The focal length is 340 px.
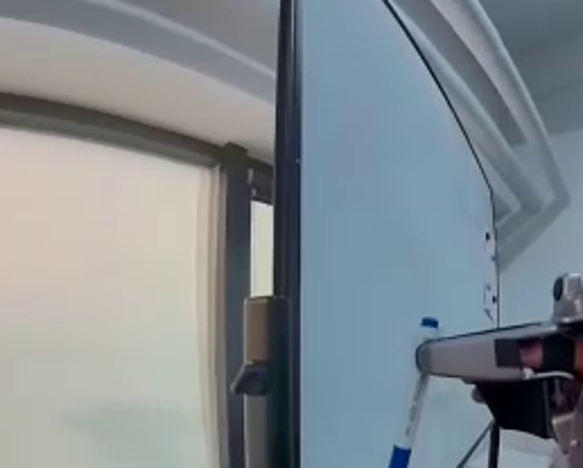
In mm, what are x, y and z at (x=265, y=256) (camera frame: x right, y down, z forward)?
(-90, 76, 1206)

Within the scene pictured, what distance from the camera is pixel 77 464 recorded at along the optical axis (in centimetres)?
68.5

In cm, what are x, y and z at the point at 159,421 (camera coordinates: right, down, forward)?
(-40.6, 53.0, 86.8)

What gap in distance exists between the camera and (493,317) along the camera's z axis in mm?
994

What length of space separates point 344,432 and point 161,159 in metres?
1.042

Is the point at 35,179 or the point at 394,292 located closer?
the point at 394,292

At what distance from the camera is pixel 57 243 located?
0.849 metres

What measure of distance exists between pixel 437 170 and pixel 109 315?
0.883 meters

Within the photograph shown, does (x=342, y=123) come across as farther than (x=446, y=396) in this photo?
No

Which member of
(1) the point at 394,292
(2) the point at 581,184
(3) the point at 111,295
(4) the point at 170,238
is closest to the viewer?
(1) the point at 394,292

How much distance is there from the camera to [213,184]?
1.196 meters

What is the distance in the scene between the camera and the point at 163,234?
1.055 metres

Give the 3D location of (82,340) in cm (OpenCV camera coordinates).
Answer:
(-56.8, 25.1, 81.3)

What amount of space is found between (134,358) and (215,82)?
2.544 ft

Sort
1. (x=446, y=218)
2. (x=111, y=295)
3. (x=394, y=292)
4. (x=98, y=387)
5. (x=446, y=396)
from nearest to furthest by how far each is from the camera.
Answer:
(x=394, y=292)
(x=446, y=396)
(x=446, y=218)
(x=98, y=387)
(x=111, y=295)

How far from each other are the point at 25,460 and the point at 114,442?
243 mm

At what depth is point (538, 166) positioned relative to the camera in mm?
1543

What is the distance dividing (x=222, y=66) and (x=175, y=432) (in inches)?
41.36

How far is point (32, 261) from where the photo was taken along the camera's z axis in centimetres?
79.5

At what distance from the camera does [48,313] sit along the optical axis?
2.561ft

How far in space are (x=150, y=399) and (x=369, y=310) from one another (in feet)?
2.701

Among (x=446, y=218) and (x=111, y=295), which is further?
(x=111, y=295)

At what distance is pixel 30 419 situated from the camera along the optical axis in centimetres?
66.0
